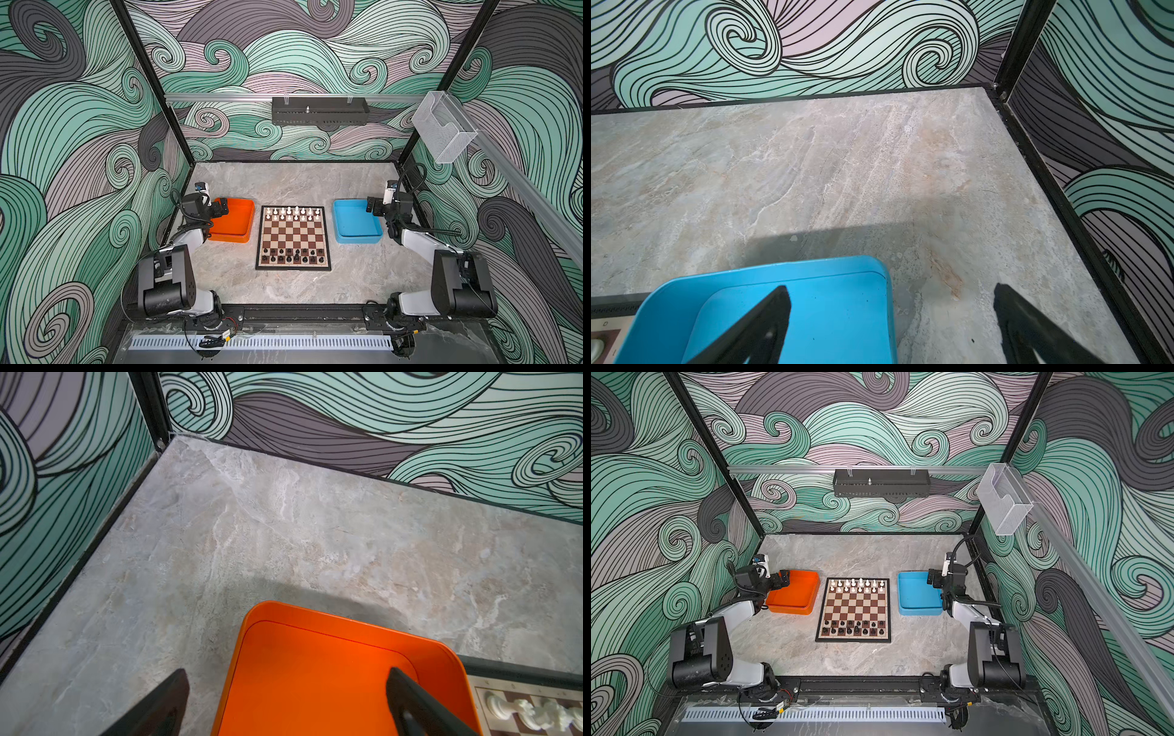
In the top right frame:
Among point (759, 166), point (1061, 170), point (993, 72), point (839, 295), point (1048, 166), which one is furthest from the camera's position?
point (993, 72)

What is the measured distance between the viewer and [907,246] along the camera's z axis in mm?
231

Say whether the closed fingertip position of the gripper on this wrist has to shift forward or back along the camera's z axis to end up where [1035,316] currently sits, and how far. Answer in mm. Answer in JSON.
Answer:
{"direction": "back", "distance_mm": 22}

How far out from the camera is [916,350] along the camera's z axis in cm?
17.9

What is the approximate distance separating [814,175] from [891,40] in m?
0.264

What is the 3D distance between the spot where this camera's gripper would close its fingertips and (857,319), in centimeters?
12.4

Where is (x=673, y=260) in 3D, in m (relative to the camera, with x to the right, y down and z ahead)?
(-0.239, 0.084, 0.226)

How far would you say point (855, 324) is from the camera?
18.9cm

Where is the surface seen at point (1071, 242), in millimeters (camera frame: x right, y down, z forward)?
(204, 67, 232)

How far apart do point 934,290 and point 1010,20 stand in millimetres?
428

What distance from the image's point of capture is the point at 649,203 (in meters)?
0.266

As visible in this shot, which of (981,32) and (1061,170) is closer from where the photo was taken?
(1061,170)

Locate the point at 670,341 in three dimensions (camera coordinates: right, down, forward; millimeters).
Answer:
(-179, 123, 167)

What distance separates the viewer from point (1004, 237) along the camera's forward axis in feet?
0.777

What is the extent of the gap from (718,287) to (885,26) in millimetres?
406

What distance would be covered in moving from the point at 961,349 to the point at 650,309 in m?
0.245

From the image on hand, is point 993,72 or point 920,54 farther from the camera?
point 993,72

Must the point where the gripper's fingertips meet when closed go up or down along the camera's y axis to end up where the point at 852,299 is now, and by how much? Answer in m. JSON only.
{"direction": "down", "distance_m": 0.059}

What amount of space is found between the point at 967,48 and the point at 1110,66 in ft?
0.693

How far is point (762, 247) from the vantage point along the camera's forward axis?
0.763 feet

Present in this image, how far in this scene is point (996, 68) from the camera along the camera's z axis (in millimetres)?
419

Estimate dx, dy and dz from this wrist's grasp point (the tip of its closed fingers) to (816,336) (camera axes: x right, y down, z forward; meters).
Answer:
(-0.066, 0.082, 0.090)

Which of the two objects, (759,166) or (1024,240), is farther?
(759,166)

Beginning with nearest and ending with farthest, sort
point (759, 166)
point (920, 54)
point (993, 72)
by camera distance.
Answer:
point (759, 166)
point (920, 54)
point (993, 72)

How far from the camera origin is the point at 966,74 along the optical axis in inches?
16.65

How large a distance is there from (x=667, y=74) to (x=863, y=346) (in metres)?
0.529

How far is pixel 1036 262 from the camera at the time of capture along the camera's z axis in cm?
22.0
